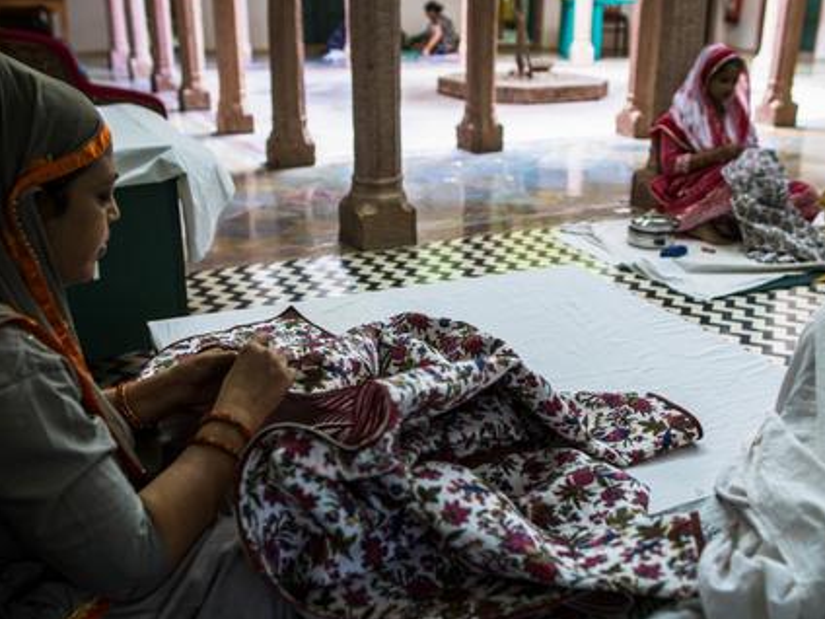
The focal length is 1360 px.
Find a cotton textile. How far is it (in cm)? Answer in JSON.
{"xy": [458, 493], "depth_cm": 234.3}
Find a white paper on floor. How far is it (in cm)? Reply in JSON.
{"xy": [711, 263], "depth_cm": 489.3}
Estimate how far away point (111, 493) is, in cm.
214.1
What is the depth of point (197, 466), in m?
2.31
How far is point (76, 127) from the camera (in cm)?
223.8
